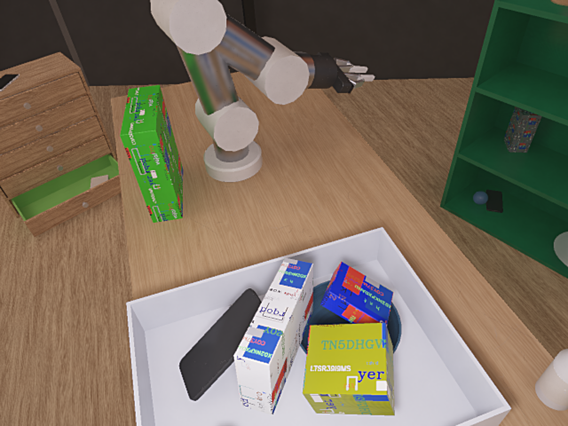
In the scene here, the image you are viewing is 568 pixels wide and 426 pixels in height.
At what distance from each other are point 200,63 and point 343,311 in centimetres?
47.5

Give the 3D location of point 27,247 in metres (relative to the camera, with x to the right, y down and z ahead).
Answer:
(-1.175, 0.157, 1.987)

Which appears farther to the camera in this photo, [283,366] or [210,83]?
[210,83]

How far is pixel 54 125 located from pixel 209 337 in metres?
1.81

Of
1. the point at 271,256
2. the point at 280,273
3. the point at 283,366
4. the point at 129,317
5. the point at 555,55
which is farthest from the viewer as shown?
the point at 555,55

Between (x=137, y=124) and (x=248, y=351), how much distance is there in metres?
0.44

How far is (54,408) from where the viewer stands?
144.4 centimetres

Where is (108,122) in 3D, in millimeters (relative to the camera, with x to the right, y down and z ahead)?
(-1104, -567, 2727)

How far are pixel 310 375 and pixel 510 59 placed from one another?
1.65m

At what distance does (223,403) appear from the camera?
22.58 inches

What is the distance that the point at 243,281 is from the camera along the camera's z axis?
0.66 m

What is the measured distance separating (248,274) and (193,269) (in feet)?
0.46

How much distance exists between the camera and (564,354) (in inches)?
20.06

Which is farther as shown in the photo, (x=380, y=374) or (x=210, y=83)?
(x=210, y=83)

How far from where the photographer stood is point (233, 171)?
2.894 ft

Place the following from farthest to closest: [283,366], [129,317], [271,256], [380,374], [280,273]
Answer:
[271,256] → [129,317] → [280,273] → [283,366] → [380,374]

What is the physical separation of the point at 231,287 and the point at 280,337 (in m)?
0.21

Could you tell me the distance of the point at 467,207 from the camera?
6.523 feet

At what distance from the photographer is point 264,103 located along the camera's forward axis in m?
1.13

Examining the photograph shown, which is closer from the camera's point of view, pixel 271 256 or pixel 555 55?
pixel 271 256

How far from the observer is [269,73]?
2.539 feet

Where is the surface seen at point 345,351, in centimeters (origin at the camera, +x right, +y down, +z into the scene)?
(7.0, 15.8, 49.3)

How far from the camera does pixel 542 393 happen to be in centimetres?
54.9
